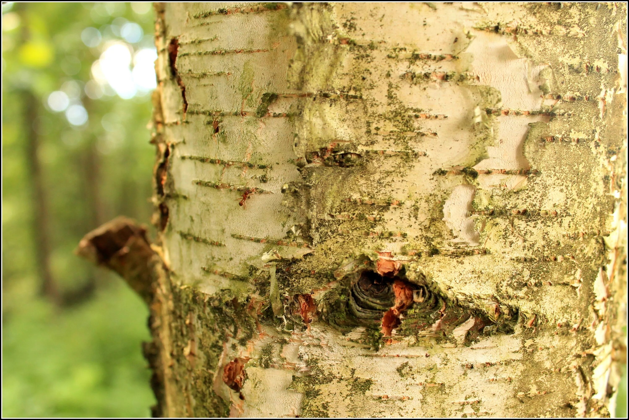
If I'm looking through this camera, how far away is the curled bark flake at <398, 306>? 22.8 centimetres from the camera.
